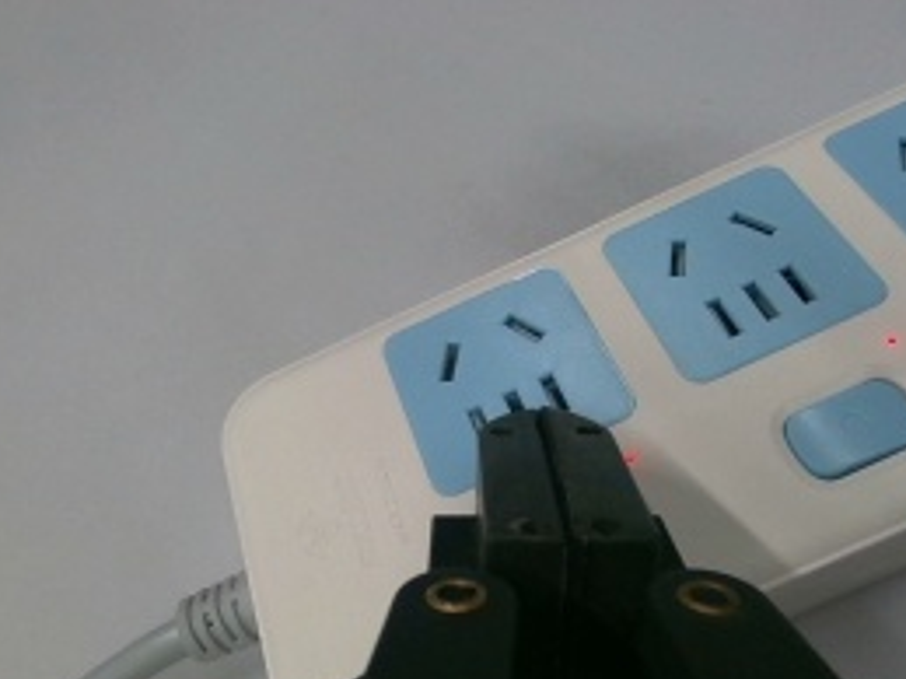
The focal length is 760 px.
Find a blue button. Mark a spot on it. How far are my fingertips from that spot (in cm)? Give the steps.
Where the fingertips would meet: at (520, 474), depth ≈ 11.2 cm
Blue button: at (862, 425), depth ≈ 10.7 cm
Forward = object depth - fingertip depth = 10.7 - 11.2 = -0.5 cm
Right of the fingertips ≈ 4.8 cm
Down from the fingertips ≈ -0.7 cm
Straight-line distance = sqrt(forward^2 + right^2 + down^2) = sqrt((-0.5)^2 + 4.8^2 + (-0.7)^2) = 4.9 cm
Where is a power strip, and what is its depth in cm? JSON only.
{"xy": [872, 337], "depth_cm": 11.2}
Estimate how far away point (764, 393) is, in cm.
11.2
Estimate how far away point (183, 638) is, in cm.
12.7
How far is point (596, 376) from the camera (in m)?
0.12
